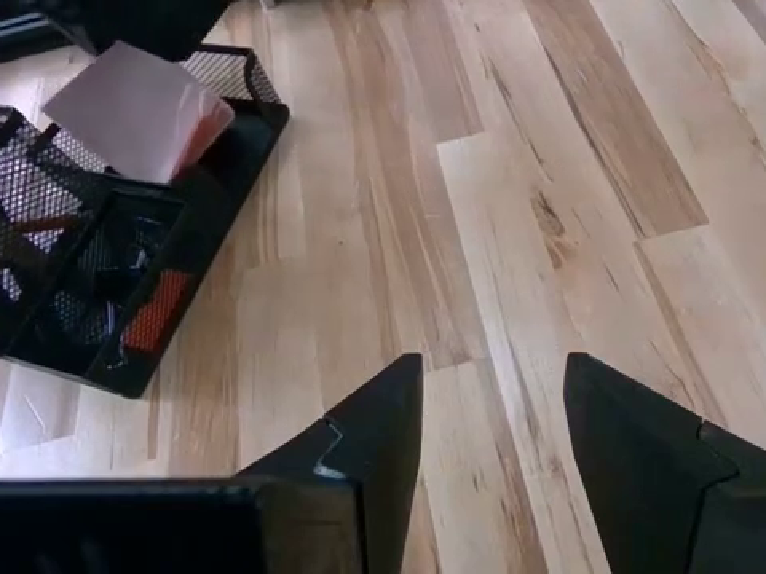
fingertips to the organizer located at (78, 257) along approach axis (centimeters):
18.0
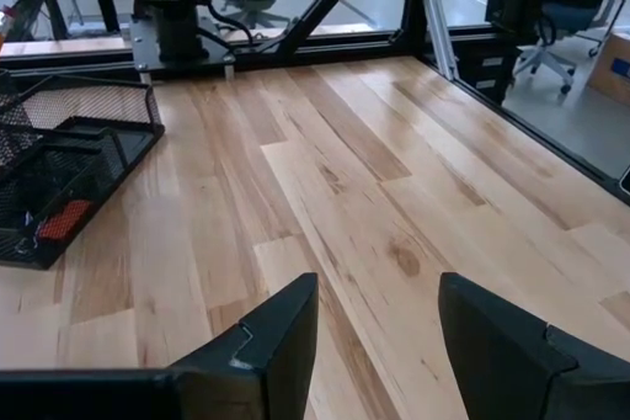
fingertips to the organizer located at (59, 139) along approach axis (centimeters):
25.1
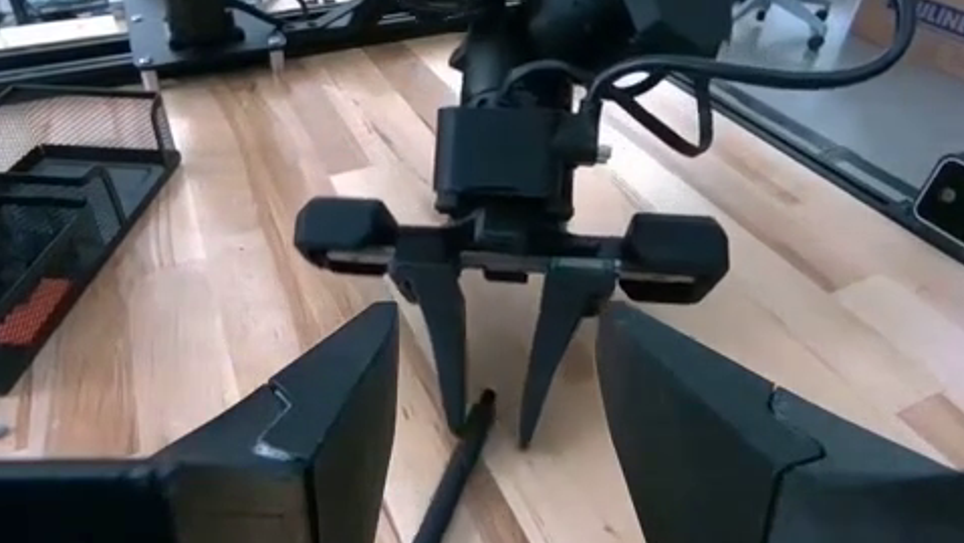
fingertips to the organizer located at (19, 188) along approach axis (centimeters):
24.2
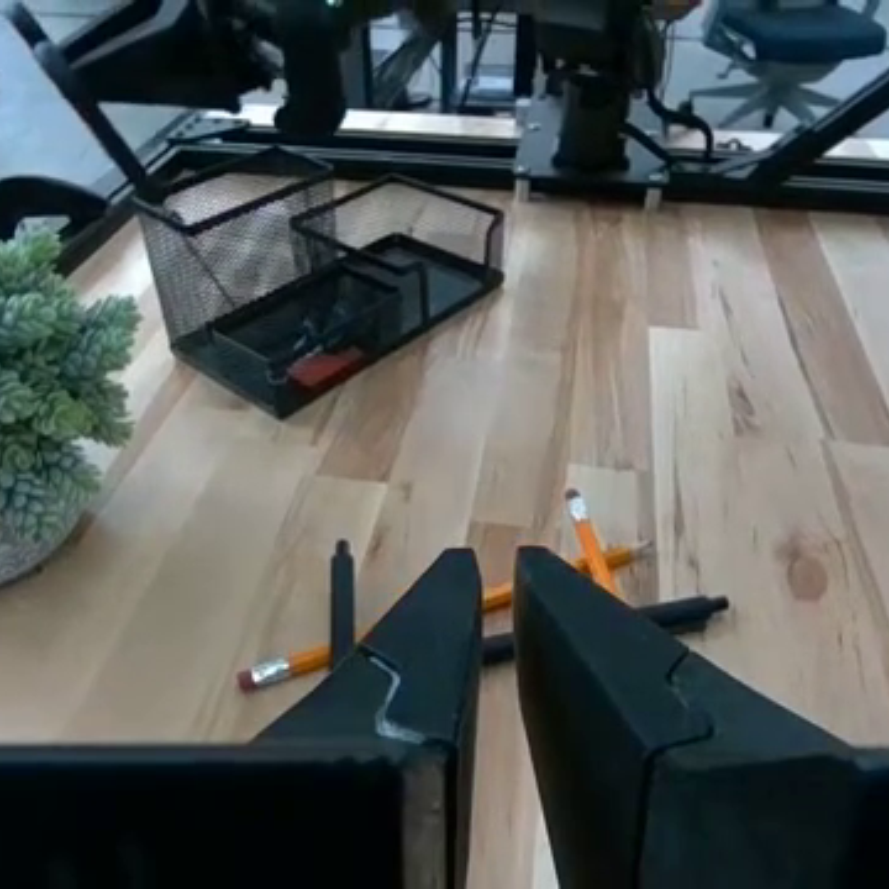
fingertips to the orange pencil located at (302, 663) along approach axis (centimeters):
17.2
